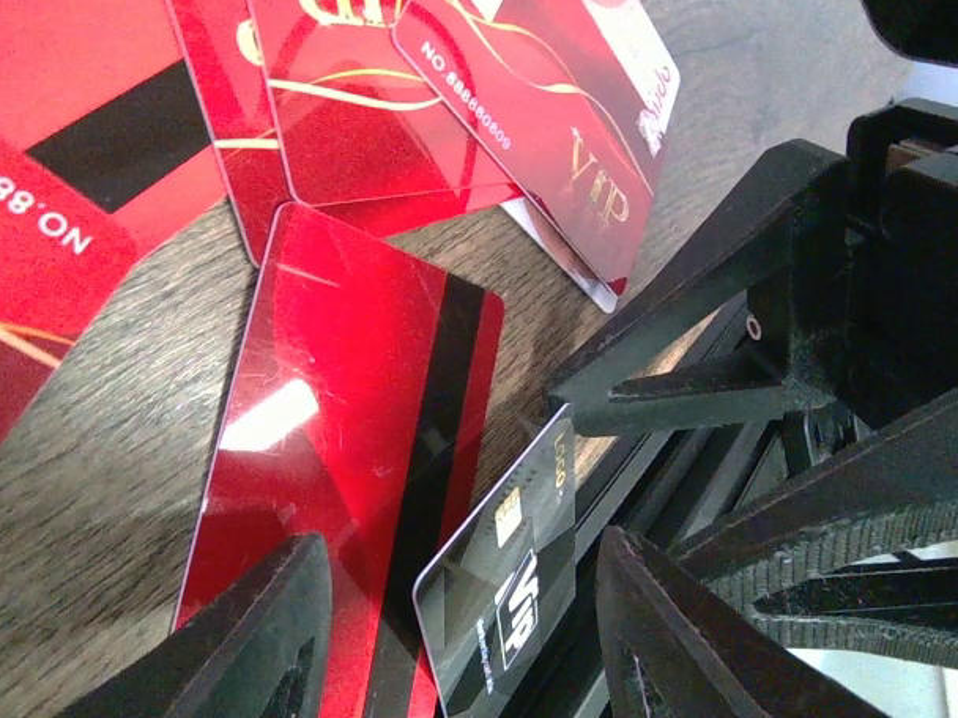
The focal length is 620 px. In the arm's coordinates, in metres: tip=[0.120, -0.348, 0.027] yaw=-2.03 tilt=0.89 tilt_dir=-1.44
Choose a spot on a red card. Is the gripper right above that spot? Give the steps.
Red card: at (350, 438)
Going straight down, the gripper lands at: (386, 544)
Offset right in the image ≈ -0.008 m
Offset up in the image ≈ 0.020 m
Image right, in the arm's axes = (cos(yaw), sin(yaw)) = (cos(-2.03), sin(-2.03)) = (-0.443, -0.896)
Image up, in the arm's axes = (-sin(yaw), cos(yaw)) = (0.896, -0.443)
Move = offset right · image right + offset up · image up = -0.008 · (-0.443, -0.896) + 0.020 · (0.896, -0.443) = (0.021, -0.002) m
Target = tip + move = (0.120, -0.348) + (0.021, -0.002) = (0.141, -0.350) m
Distance to move = √(0.021² + (-0.002)²) = 0.021 m
Lined up (within 0.02 m)? 0.021 ≥ 0.02, so no
